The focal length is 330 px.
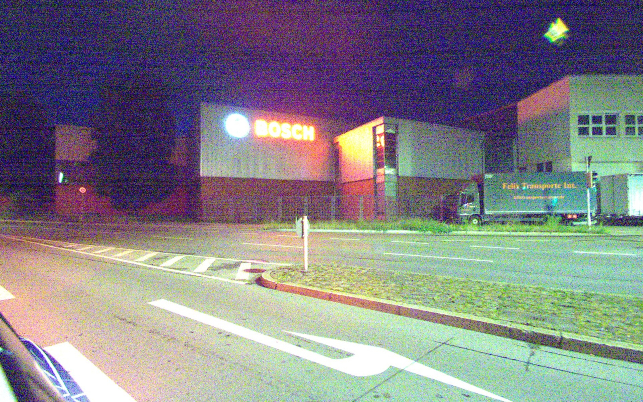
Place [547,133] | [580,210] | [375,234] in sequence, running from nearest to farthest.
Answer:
[375,234] < [580,210] < [547,133]

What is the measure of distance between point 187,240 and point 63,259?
5.57 m

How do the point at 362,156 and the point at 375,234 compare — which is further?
the point at 362,156

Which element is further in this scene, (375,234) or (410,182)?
(410,182)

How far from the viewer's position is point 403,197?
30.7 meters

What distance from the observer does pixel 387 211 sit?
29667mm

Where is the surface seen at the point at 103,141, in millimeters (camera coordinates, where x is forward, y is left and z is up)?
(35735, 22782, 6080)

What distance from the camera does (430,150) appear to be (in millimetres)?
33381

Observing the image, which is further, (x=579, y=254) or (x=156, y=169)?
(x=156, y=169)

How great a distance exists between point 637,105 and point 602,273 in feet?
92.8

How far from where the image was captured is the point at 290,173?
3738 cm

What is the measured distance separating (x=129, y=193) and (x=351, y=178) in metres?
30.0

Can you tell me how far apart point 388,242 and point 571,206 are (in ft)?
57.7

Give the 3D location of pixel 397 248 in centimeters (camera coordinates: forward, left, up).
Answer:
(1165, -283, -164)

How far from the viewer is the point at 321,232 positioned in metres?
19.3

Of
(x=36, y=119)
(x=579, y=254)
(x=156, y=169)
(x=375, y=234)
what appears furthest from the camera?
(x=36, y=119)

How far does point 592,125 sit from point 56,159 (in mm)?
63486

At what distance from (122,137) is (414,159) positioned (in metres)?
30.5

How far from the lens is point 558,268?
7.52m

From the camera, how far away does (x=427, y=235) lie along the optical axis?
1740cm

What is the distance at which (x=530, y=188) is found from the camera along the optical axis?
23451mm

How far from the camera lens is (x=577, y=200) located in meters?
23.0

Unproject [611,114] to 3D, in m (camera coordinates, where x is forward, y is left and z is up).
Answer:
(27.64, -24.38, 6.85)
